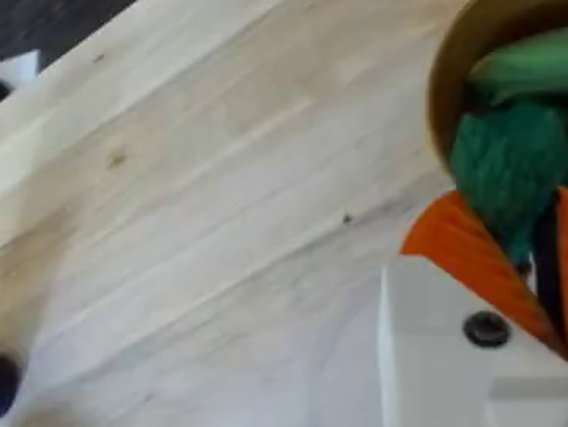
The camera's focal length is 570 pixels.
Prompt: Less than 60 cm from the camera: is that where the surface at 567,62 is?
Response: Yes.

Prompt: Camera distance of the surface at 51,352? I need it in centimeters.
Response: 44.1 cm.

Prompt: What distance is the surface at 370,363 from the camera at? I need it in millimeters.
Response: 324 mm.

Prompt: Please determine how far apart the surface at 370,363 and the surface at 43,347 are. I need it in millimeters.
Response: 252 mm.

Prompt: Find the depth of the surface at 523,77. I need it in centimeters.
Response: 24.6 cm.

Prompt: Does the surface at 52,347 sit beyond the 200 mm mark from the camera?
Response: Yes.

